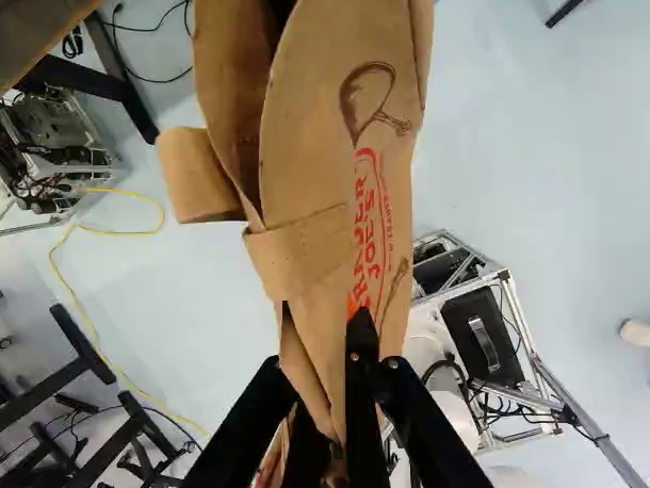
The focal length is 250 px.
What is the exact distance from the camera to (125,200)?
1305mm

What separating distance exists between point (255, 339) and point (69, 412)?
1.725 metres

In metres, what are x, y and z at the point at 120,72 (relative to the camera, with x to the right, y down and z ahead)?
(-0.855, -0.718, 1.111)

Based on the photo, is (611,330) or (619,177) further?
(611,330)

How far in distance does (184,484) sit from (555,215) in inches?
54.03

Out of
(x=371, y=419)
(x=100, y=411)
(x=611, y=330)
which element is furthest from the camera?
(x=100, y=411)

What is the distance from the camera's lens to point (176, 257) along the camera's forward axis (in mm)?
1347

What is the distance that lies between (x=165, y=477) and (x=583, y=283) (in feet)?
9.053

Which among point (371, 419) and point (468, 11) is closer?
point (371, 419)

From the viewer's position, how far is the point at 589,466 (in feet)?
3.927

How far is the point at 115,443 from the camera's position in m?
1.523

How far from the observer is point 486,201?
1039 millimetres

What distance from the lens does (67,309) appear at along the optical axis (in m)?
1.579

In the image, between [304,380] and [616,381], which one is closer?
[304,380]

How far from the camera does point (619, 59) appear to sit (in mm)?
851

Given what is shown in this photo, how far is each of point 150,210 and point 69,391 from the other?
1650mm

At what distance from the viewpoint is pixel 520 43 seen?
2.953 feet

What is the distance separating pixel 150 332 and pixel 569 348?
2214 millimetres

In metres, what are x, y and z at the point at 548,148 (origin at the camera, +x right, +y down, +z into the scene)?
(0.869, -0.371, 0.957)

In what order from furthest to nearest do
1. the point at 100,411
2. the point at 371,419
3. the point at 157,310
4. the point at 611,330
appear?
the point at 100,411, the point at 157,310, the point at 611,330, the point at 371,419

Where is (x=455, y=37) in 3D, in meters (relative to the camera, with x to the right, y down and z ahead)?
(0.480, -0.756, 0.932)

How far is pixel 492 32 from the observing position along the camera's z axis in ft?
2.978

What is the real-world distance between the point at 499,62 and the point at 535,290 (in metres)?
0.940
